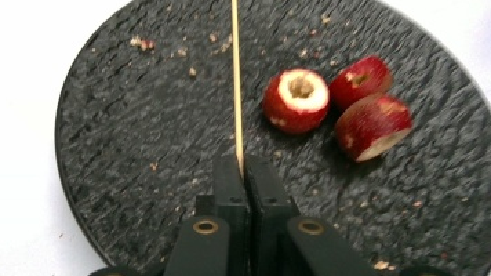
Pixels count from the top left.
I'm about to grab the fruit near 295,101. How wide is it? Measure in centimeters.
3.0 centimeters
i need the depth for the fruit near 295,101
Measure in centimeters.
13.7 centimeters
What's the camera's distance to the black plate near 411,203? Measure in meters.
0.132 meters
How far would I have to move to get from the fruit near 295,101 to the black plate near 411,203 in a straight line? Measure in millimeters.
68 millimeters
